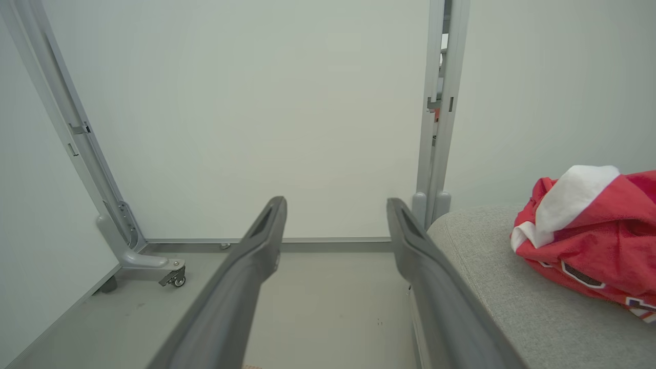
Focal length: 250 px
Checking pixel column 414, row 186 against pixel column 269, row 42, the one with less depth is pixel column 269, row 42.
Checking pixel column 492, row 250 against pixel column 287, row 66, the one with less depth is pixel column 492, row 250.
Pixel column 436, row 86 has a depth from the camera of 23.3 inches.
